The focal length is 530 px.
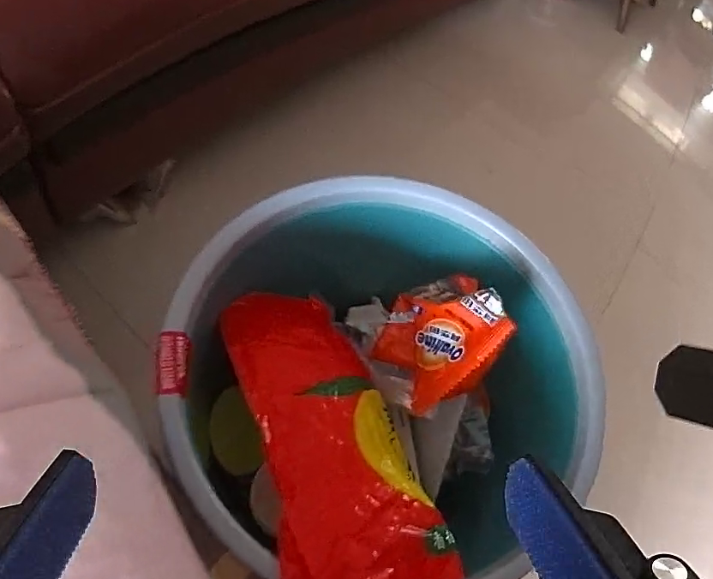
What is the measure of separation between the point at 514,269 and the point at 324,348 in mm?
126

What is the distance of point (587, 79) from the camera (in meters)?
1.270

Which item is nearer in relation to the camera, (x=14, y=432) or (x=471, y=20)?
(x=14, y=432)

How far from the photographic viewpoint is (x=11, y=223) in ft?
0.717

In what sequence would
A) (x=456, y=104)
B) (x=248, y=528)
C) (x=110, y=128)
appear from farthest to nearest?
1. (x=456, y=104)
2. (x=110, y=128)
3. (x=248, y=528)

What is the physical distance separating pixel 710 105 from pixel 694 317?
102.3cm

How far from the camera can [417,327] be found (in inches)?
11.53

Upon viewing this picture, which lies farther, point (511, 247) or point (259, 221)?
point (511, 247)

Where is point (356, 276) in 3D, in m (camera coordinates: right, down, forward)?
(0.000, -0.009, 0.365)

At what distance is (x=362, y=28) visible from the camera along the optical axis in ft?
2.692

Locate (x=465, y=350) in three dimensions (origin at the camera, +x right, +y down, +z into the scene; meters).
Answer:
(0.057, 0.031, 0.270)

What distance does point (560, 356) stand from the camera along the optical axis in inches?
11.70

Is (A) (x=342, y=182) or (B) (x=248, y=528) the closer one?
(B) (x=248, y=528)

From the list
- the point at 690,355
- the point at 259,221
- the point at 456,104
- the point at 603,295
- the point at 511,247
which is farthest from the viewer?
the point at 456,104

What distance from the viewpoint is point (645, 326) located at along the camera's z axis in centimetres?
87.1

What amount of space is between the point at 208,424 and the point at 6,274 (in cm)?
14.2

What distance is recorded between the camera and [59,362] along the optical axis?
6.83 inches

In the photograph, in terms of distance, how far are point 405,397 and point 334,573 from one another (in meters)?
0.109

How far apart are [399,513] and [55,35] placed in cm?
49.0

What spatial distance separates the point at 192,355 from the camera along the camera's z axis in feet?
0.831

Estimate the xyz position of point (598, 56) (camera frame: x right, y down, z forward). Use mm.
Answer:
(748, -706, 1369)

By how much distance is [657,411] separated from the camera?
0.789m

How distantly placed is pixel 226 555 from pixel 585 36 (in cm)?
171.9
